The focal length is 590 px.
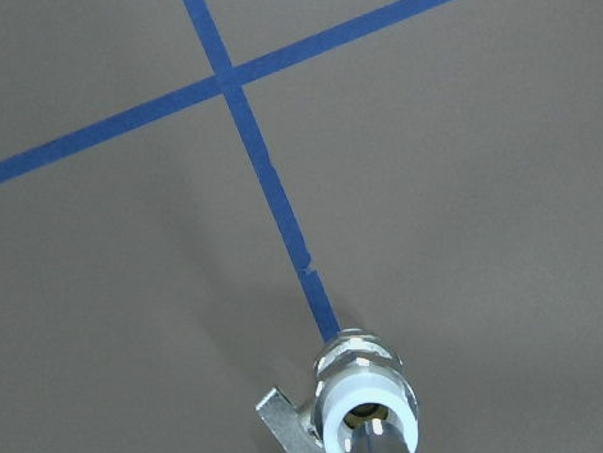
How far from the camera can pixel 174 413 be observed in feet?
1.004

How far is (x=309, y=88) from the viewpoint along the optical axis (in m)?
0.295

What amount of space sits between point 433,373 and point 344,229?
86 millimetres

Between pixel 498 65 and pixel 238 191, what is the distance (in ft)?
0.482

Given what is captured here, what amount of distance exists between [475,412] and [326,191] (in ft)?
0.449

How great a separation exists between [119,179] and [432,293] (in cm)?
16.8

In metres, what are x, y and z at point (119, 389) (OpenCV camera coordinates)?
(-0.091, 0.082, 0.306)

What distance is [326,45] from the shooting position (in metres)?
0.294

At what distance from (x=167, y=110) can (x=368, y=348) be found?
0.499 ft

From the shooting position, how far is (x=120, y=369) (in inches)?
12.02

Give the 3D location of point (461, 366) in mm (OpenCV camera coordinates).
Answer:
(82, 72, 301)

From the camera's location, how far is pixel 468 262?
29.8 centimetres

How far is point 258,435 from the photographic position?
1.002 ft

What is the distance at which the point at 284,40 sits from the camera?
294 millimetres

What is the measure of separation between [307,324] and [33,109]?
6.84 inches

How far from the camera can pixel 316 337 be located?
11.89 inches

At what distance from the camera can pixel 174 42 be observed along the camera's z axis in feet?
0.970

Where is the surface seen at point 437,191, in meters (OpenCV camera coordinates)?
(0.069, -0.018, 0.296)
